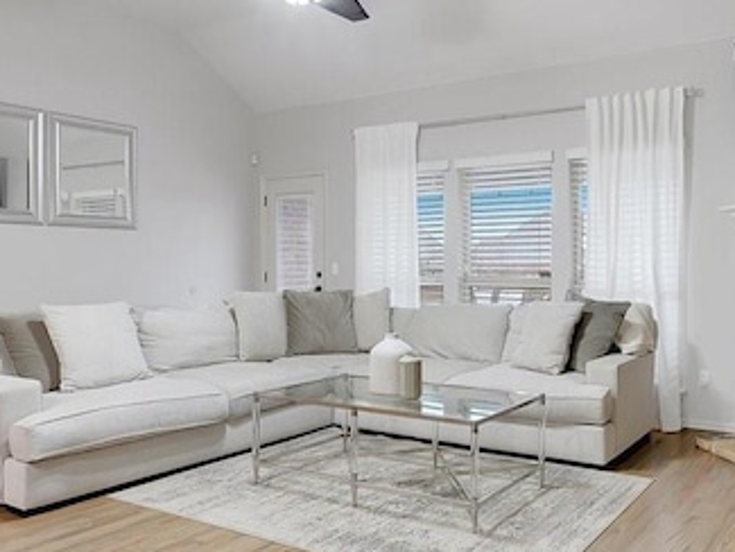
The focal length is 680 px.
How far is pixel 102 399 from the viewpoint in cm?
371

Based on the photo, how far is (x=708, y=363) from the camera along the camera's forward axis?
437cm

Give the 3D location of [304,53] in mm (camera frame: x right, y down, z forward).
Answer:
(-523, -2019, 6364)

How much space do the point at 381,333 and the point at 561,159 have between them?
1.96m

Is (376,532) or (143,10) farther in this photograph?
(143,10)

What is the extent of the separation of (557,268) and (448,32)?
2.08 meters

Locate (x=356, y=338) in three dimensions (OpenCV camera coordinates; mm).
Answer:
(-52, 482, 5301)

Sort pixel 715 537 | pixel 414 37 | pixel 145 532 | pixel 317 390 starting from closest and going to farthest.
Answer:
pixel 715 537 → pixel 145 532 → pixel 317 390 → pixel 414 37

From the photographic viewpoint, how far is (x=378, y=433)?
459cm

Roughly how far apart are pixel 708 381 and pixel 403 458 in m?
2.20

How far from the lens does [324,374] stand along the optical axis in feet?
14.7

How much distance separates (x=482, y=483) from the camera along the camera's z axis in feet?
11.4

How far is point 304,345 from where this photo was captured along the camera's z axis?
17.1 feet

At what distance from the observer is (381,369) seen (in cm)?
353

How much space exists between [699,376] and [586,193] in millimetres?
1613

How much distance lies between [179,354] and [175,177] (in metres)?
2.60

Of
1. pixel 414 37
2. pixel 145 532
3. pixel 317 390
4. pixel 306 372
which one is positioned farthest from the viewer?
pixel 414 37

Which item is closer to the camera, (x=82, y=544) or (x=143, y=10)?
(x=82, y=544)

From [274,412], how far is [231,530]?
1.36 m

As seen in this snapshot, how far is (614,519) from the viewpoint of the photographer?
2.91m

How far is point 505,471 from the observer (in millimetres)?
3662

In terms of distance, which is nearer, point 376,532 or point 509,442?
point 376,532

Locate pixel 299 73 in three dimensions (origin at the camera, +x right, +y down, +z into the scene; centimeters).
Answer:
(-59, -191, 662)
